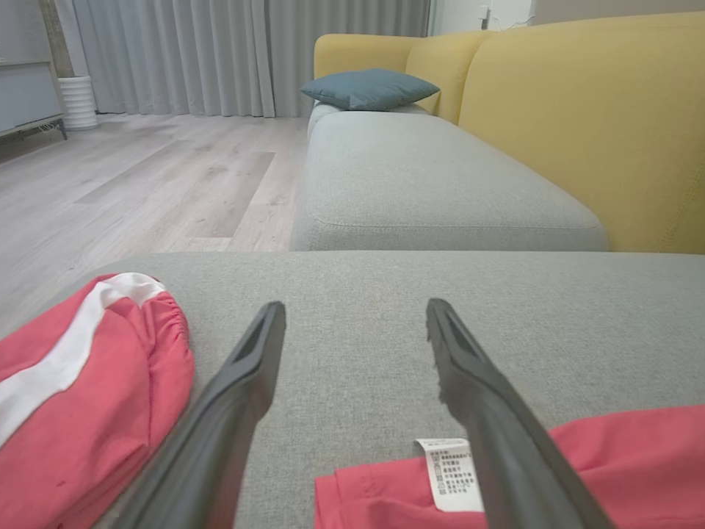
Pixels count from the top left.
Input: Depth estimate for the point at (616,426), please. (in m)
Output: 0.19
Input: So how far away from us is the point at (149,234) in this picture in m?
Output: 1.26
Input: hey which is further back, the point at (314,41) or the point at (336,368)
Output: point at (314,41)
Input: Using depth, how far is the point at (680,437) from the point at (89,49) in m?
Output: 4.37
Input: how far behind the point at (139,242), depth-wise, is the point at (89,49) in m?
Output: 1.95
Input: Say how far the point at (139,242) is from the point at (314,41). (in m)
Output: 2.84
